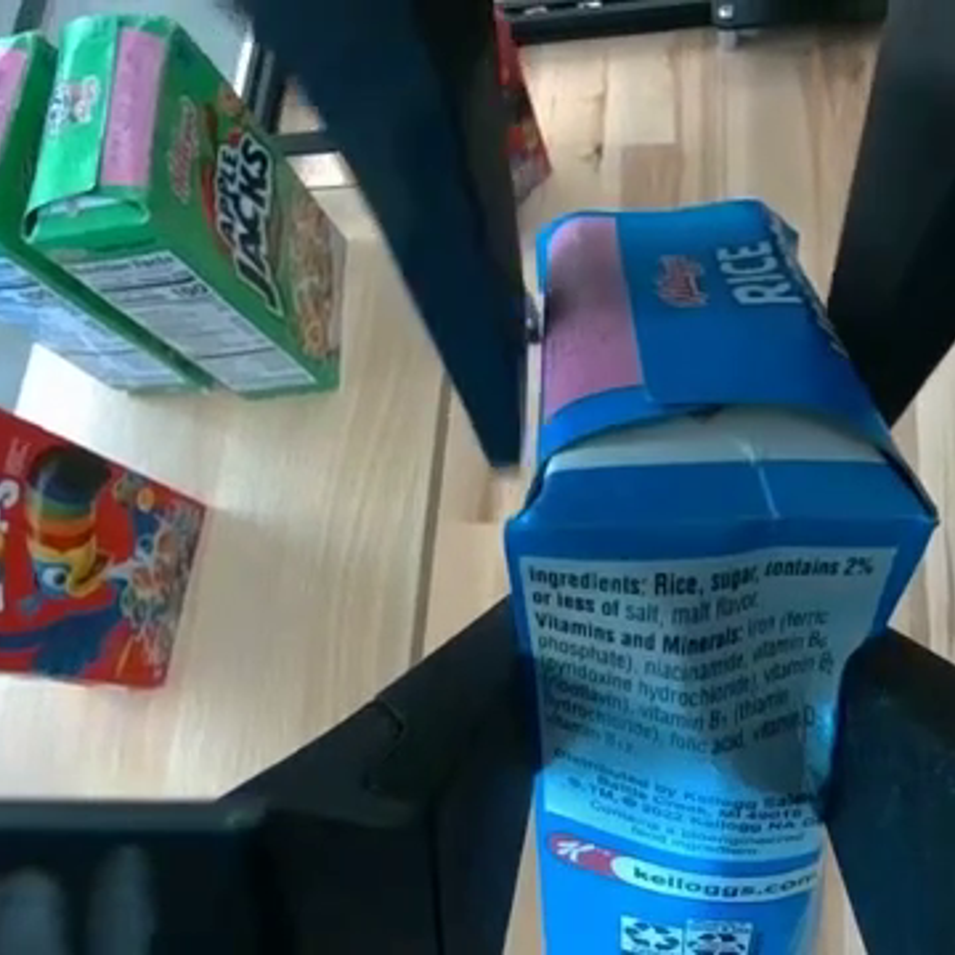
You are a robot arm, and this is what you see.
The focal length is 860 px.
how long is the thing, the green cereal box at column 179, row 221
Give it in mm. Leave out the unit.
122
Which of these two is further from the camera: the green cereal box at column 179, row 221, the blue cereal box at column 720, row 529?
green cereal box
